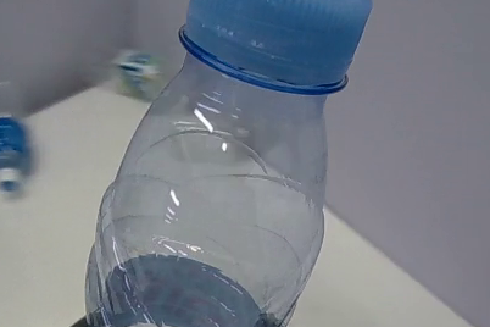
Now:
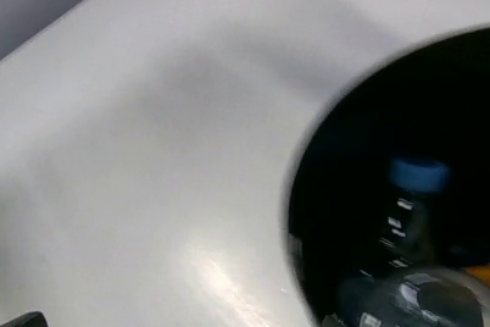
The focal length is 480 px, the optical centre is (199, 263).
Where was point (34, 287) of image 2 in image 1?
out of view
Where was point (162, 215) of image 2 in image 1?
out of view
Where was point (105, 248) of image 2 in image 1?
out of view
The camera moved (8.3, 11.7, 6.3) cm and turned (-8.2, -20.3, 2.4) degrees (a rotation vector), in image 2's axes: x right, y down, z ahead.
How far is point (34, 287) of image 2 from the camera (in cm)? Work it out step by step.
In image 1: out of view, so can't triangulate
Depth ~ 55.8 cm
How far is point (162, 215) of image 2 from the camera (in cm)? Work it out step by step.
In image 1: out of view, so can't triangulate
Depth ~ 54.6 cm
